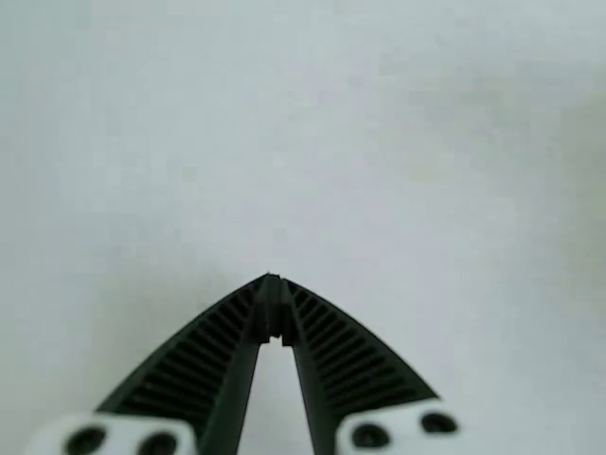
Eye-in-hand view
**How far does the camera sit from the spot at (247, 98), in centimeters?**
about 22.5 cm

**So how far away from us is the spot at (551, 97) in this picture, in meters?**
about 0.178 m

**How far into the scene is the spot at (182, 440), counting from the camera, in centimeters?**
about 7.1 cm

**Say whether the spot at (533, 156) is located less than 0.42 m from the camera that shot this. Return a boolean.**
true

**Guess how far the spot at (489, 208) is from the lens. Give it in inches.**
about 7.0 in

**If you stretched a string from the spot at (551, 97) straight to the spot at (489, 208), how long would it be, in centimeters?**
about 5.3 cm

